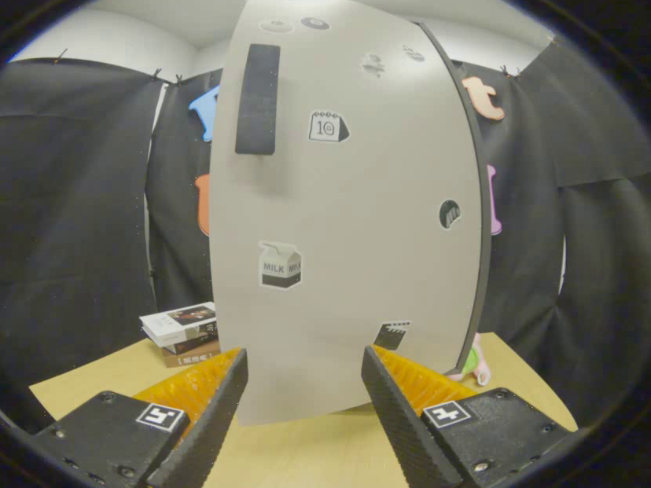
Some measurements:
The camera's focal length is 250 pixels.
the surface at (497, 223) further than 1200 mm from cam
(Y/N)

N

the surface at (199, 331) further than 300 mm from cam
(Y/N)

Y

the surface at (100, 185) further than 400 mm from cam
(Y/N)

Y

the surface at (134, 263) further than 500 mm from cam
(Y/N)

Y

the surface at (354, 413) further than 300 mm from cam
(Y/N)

Y

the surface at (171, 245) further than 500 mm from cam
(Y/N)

Y

